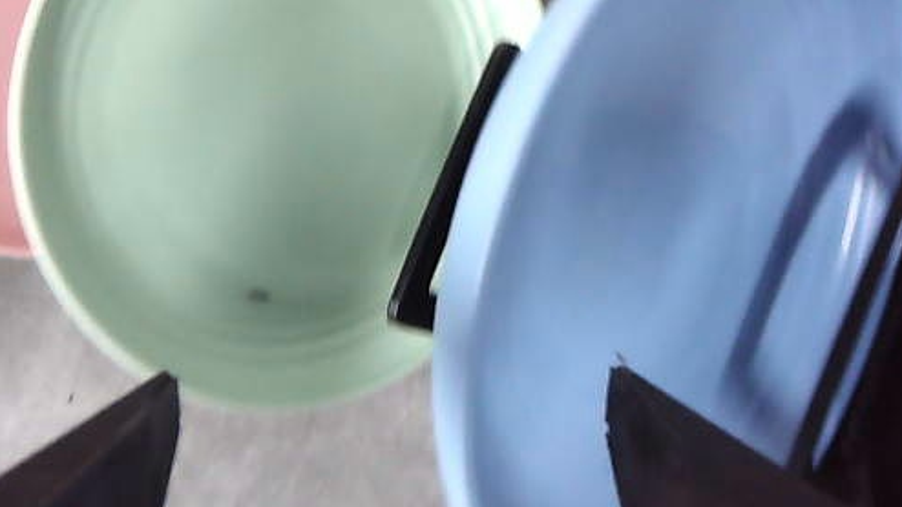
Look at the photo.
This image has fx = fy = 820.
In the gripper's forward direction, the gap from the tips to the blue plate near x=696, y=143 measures 10.3 centimeters.
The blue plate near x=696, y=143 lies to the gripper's right.
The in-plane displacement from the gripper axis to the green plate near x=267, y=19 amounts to 4.2 centimeters to the left and 2.8 centimeters up.
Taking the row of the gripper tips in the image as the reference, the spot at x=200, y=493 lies below it.
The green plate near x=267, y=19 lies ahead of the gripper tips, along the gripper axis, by 18.3 centimeters.
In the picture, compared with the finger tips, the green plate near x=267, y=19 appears higher.
